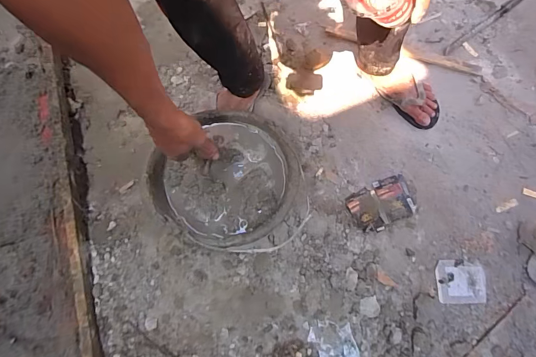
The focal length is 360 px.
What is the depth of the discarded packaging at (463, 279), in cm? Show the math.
Endpoints: (436, 282), (486, 282)
True size ≈ 11.1 cm
Size in the image = 486 − 436 = 50 px
Depth = focal length × true size / size in the image = 360 × 11.1 / 50 = 79.9 cm
